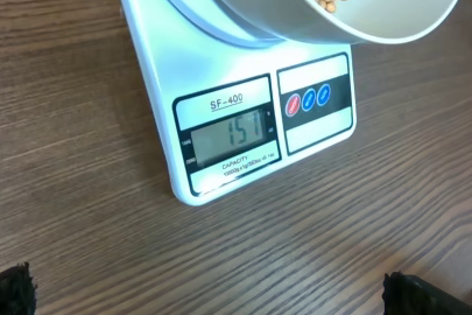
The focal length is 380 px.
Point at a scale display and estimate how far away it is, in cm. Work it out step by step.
Pixel: (234, 133)
Edge pixels: (222, 120), (234, 152)
Span in pixels = √((234 - 222)² + (152 - 120)²) = 34 px
True span ≈ 2.0 cm
Depth = focal length × true span / span in pixels = 380 × 2.0 / 34 = 22.4 cm
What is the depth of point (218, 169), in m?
0.213
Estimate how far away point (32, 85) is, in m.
0.178
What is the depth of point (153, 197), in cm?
21.2
